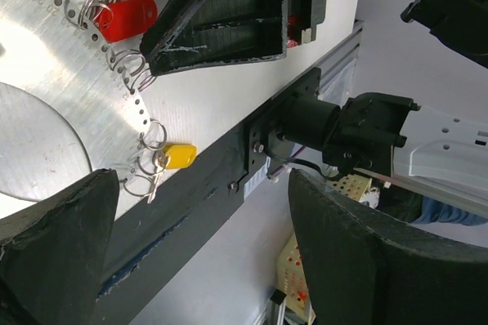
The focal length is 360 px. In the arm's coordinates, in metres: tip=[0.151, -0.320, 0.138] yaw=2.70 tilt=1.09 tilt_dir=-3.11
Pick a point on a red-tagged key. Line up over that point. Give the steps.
Red-tagged key: pixel (127, 22)
Spot straight below the gripper: (46, 124)
Error right in the picture ≈ 0.062 m
Error up in the picture ≈ 0.047 m
Picture right, in the arm's axes = (cos(yaw), sin(yaw)) = (cos(2.70), sin(2.70)) = (-0.904, 0.427)
Picture up, in the arm's axes = (-sin(yaw), cos(yaw)) = (-0.427, -0.904)
Move = error right · picture right + error up · picture up = 0.062 · (-0.904, 0.427) + 0.047 · (-0.427, -0.904) = (-0.076, -0.016) m
Goal = tip + move = (0.151, -0.320) + (-0.076, -0.016) = (0.075, -0.336) m
Length of the move = √((-0.076)² + (-0.016)²) = 0.078 m
Lined up before moving (within 0.02 m)? 0.078 ≥ 0.02, so no
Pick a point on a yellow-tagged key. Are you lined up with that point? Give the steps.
Yellow-tagged key: pixel (179, 153)
Spot straight below the gripper: (46, 124)
Error right in the picture ≈ 0.105 m
Error up in the picture ≈ -0.064 m
Picture right, in the arm's axes = (cos(yaw), sin(yaw)) = (cos(2.70), sin(2.70)) = (-0.904, 0.427)
Picture up, in the arm's axes = (-sin(yaw), cos(yaw)) = (-0.427, -0.904)
Move = error right · picture right + error up · picture up = 0.105 · (-0.904, 0.427) + (-0.064) · (-0.427, -0.904) = (-0.068, 0.103) m
Goal = tip + move = (0.151, -0.320) + (-0.068, 0.103) = (0.083, -0.217) m
Length of the move = √((-0.068)² + 0.103²) = 0.123 m
Lined up (within 0.02 m)? 0.123 ≥ 0.02, so no
